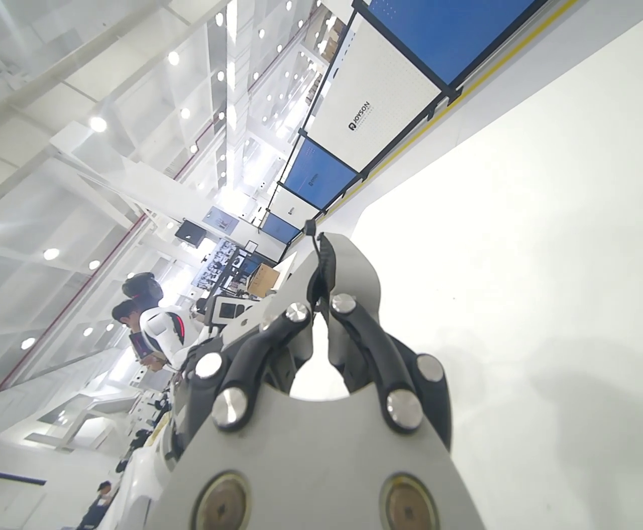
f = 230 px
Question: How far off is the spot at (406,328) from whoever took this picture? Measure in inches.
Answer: 11.7 in

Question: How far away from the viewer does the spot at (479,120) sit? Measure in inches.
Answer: 62.4 in

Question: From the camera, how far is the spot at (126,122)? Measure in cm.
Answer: 338.5 cm

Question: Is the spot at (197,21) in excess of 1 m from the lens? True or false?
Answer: true

